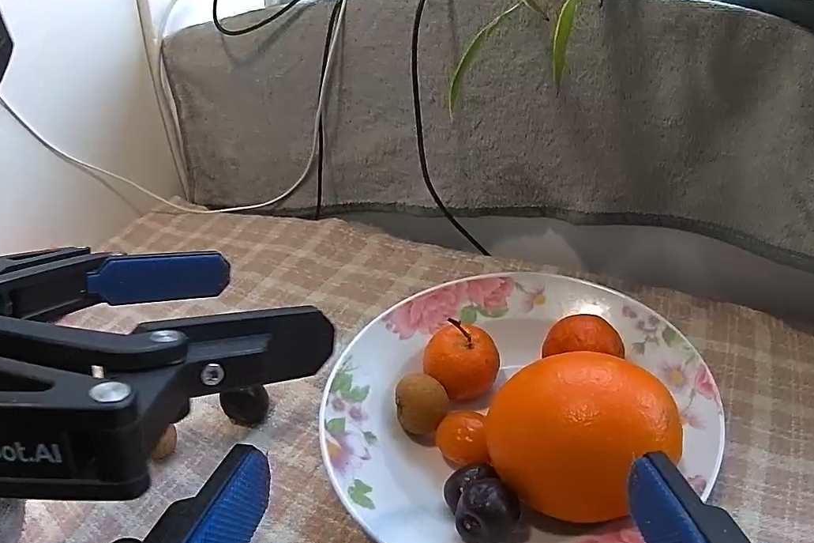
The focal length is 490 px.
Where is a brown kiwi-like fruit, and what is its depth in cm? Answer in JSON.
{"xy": [422, 401], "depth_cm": 21.4}
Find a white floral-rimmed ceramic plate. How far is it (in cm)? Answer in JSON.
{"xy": [387, 476], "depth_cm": 19.2}
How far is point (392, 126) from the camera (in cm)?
35.2
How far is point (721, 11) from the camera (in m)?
0.21
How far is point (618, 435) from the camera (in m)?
0.15
